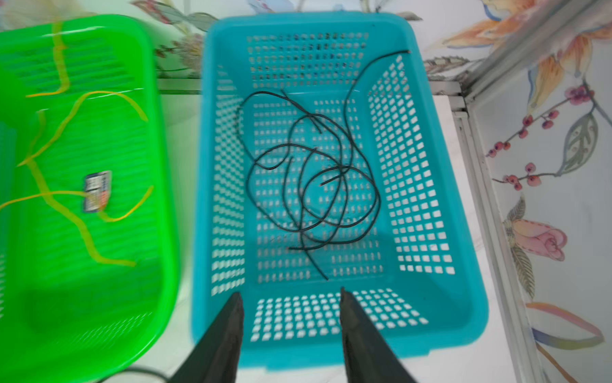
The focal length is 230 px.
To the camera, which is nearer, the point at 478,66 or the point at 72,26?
the point at 72,26

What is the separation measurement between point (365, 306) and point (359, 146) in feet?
0.679

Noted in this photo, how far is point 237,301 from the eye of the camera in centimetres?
8.9

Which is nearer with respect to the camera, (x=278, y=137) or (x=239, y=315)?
(x=239, y=315)

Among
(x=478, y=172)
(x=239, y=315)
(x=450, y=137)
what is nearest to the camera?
(x=239, y=315)

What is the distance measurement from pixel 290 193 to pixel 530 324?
1.310 ft

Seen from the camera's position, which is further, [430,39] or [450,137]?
[450,137]

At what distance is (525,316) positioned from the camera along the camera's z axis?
37.4 centimetres

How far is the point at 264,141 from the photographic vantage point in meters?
0.343

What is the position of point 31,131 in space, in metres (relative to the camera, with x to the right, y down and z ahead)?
(-0.406, -0.083, 0.307)

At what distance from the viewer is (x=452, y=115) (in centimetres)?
41.9

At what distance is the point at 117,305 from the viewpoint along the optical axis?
274 millimetres

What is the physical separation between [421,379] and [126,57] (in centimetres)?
54.5

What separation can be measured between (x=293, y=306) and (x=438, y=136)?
23.8 centimetres

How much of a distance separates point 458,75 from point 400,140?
0.769 ft

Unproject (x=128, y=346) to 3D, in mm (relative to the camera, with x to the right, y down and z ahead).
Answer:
(-153, 124, 193)

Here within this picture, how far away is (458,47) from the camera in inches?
14.40

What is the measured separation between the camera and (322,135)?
1.161 feet

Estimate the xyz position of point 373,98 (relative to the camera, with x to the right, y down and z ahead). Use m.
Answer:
(0.104, -0.136, 0.355)

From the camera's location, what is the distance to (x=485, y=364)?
1.018 feet

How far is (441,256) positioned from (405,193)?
3.09 inches

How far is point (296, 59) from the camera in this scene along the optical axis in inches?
12.64

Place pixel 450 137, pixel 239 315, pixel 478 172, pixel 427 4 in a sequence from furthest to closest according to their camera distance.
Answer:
pixel 478 172
pixel 450 137
pixel 427 4
pixel 239 315
